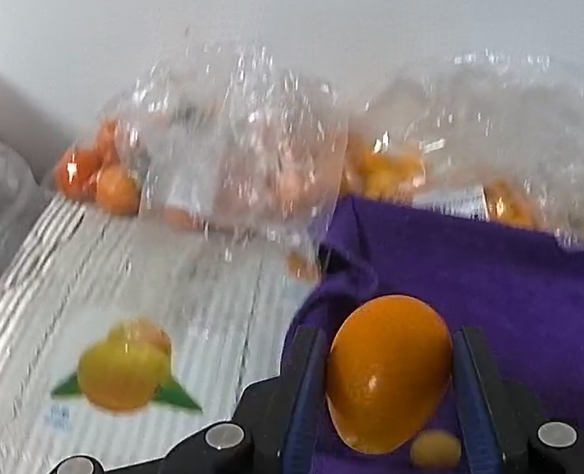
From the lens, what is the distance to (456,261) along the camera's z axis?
34.9 cm

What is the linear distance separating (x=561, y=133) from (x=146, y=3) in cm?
37.4

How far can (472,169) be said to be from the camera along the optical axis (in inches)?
14.54

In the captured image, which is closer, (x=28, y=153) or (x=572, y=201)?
(x=572, y=201)

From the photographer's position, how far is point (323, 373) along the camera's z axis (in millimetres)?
113

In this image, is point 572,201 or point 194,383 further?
point 572,201

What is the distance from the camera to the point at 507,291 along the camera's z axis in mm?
336

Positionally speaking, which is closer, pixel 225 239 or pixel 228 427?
pixel 228 427

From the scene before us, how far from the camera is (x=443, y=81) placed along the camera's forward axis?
0.37 meters

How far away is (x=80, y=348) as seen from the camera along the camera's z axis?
0.911 ft

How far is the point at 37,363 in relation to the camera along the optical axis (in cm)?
26.5

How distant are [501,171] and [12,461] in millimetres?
391

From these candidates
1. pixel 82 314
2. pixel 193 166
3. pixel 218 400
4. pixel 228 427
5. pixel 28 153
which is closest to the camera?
pixel 228 427

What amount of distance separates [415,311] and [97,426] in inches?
7.93

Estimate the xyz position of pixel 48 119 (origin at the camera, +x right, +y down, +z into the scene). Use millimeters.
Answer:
(-265, -119, 482)

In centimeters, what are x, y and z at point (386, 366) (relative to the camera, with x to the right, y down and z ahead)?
(2.1, 3.0, 11.1)

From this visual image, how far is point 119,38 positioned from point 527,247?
1.291ft

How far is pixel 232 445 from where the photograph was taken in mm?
78

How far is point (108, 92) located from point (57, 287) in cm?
22.4

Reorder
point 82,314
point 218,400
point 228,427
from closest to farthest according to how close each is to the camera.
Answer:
point 228,427 → point 218,400 → point 82,314

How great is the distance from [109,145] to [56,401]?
0.20 meters

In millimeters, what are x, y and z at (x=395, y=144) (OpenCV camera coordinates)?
(76, -68, 362)

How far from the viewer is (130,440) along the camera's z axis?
0.24 m
